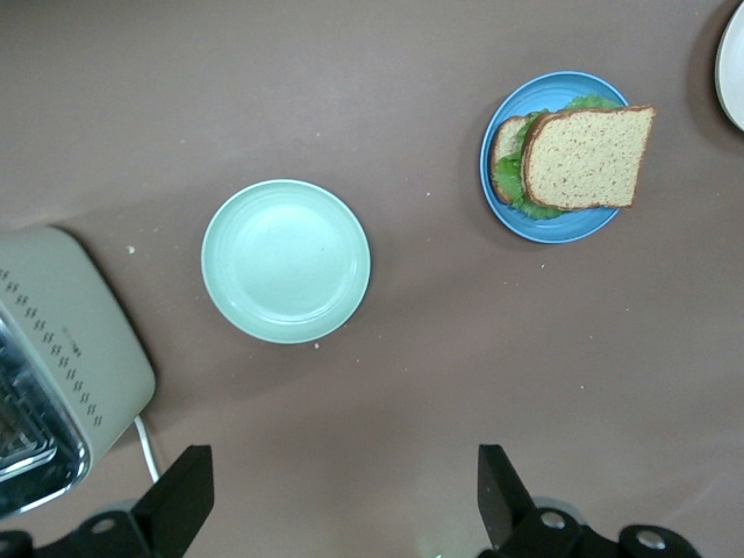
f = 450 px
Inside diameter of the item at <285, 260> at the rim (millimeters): 186
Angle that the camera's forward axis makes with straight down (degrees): 14
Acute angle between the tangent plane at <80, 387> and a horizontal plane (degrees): 90
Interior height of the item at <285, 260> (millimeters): 16
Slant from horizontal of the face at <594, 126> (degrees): 9
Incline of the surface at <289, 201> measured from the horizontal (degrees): 20
